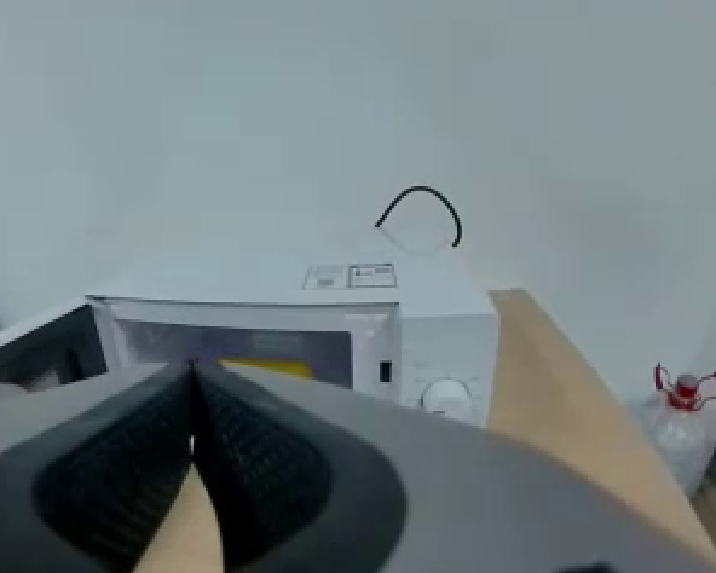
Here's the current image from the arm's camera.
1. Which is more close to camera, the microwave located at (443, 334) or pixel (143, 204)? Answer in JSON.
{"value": "microwave located at (443, 334)"}
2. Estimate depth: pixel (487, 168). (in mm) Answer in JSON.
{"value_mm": 803}
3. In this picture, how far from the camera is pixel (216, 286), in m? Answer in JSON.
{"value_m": 0.370}
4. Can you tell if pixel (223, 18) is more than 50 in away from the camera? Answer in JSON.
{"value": false}
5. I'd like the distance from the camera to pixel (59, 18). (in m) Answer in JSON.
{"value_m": 0.600}
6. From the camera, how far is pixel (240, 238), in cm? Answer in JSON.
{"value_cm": 85.7}
